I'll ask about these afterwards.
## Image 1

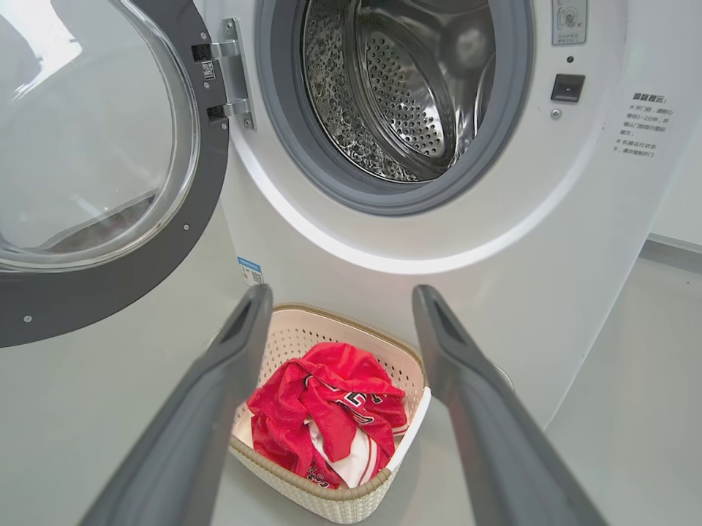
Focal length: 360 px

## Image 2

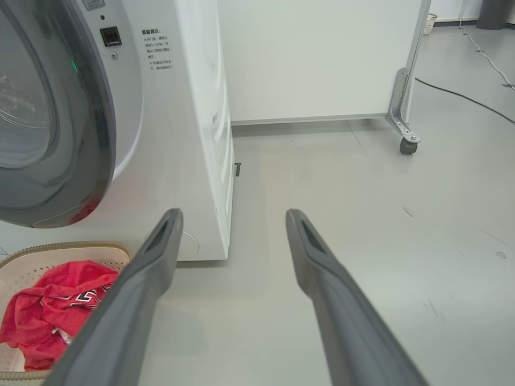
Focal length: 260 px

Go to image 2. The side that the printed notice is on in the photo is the left.
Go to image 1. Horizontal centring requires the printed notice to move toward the left.
